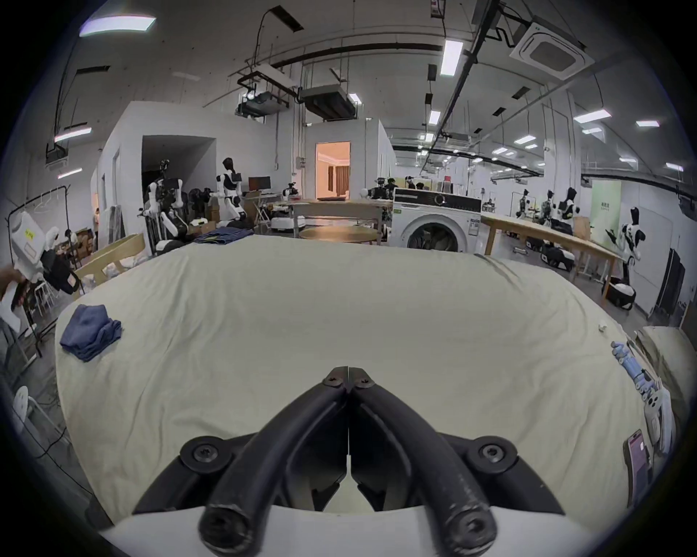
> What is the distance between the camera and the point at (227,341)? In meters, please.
The point at (227,341) sits about 0.314 meters away.
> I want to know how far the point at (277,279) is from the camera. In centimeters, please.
Estimated at 55.8 centimeters.
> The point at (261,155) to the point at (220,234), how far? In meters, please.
About 5.529 meters, straight-line.
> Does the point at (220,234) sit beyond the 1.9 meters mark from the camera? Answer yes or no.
no
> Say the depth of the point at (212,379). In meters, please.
0.236 meters, roughly.
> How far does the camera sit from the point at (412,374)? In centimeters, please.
About 26.8 centimeters from the camera.
